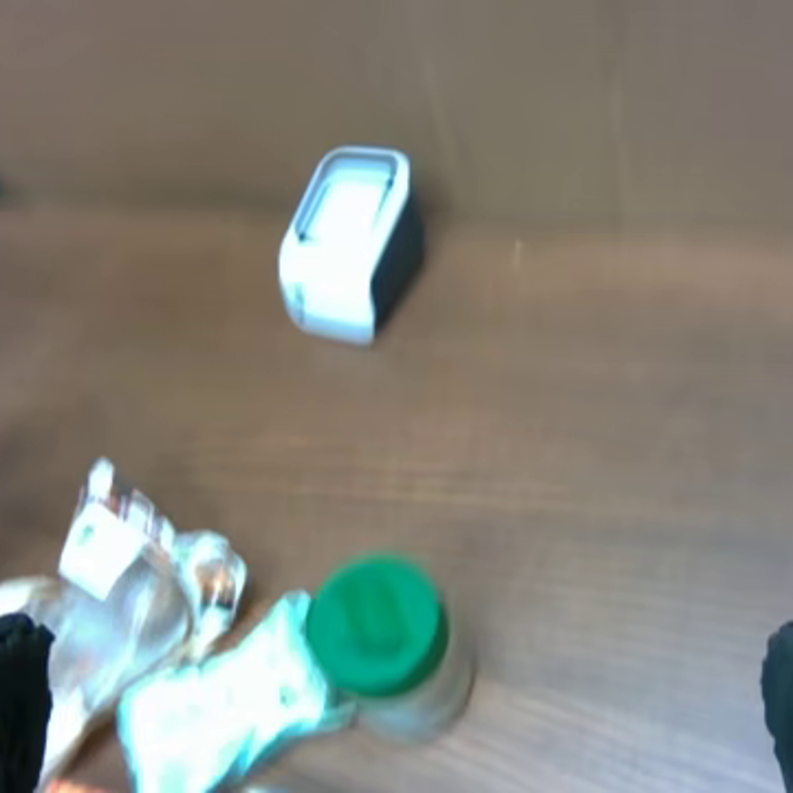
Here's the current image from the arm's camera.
width (the green cap @ (x=377, y=624)) (m): 0.064
the small white scanner @ (x=353, y=241) physical width (m): 0.107
the small white scanner @ (x=353, y=241) actual length (m): 0.164
d(the white label @ (x=104, y=547), the small white scanner @ (x=353, y=241)) (m): 0.282
the small white scanner @ (x=353, y=241) camera range (m): 0.556
